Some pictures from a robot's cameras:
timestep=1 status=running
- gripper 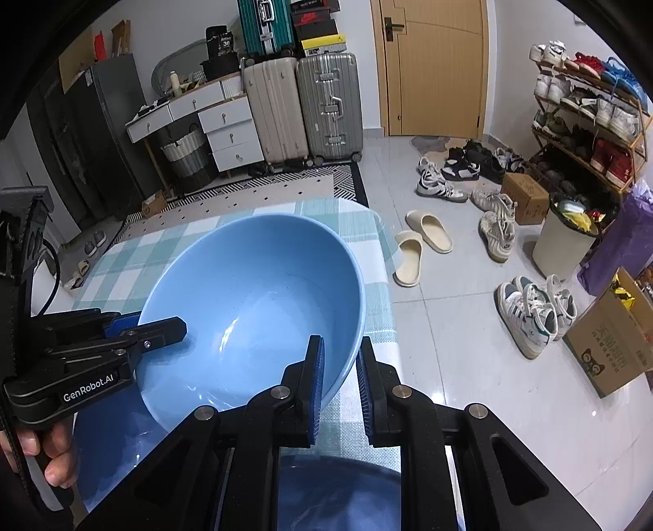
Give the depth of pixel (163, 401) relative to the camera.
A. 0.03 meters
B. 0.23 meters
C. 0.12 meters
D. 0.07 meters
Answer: C
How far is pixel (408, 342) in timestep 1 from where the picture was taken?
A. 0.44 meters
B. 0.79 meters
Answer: B
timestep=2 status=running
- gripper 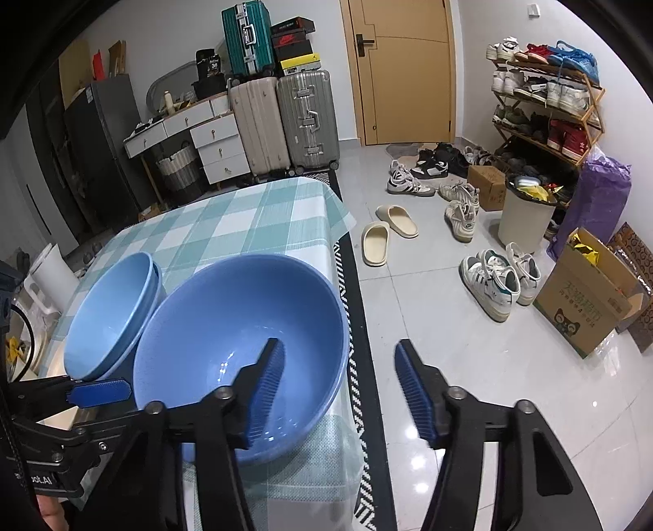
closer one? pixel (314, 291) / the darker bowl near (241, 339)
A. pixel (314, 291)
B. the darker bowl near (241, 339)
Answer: A
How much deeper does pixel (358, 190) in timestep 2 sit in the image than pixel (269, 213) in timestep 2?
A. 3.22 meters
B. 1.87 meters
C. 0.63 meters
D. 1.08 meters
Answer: D
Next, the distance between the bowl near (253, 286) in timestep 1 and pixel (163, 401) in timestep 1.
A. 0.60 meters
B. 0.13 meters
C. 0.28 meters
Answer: B
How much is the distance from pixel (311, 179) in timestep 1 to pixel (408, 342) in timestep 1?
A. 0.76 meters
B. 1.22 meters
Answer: B
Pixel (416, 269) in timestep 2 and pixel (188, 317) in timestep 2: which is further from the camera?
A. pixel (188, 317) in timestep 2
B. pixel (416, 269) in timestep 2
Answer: B
